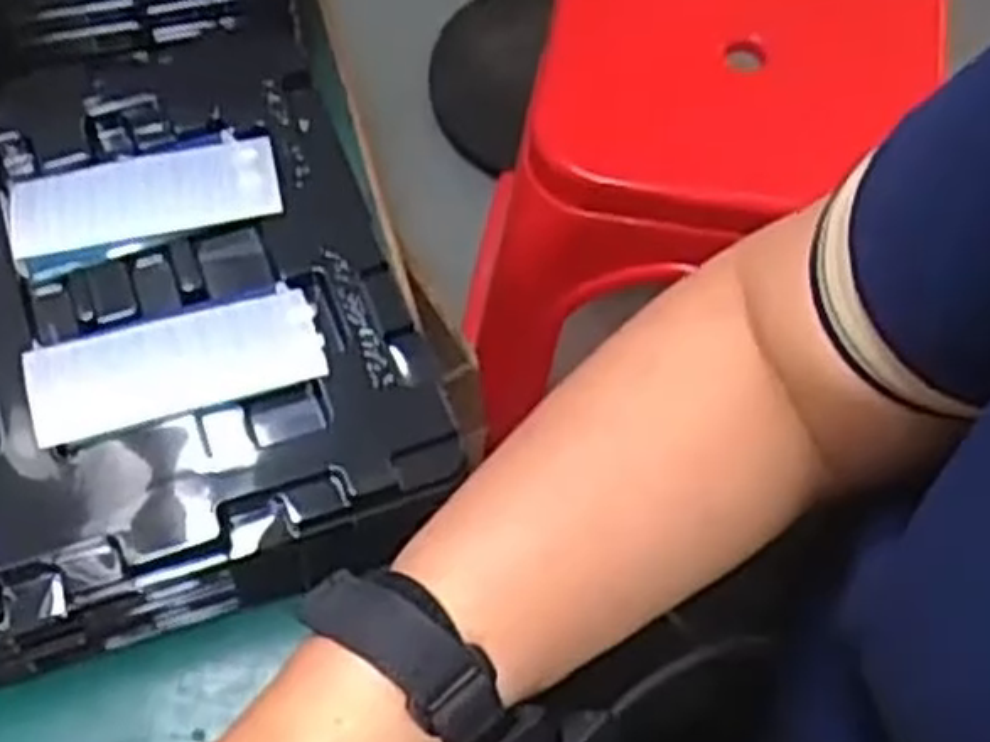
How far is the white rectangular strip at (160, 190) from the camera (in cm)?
46.0
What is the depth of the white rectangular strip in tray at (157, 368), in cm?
42.3
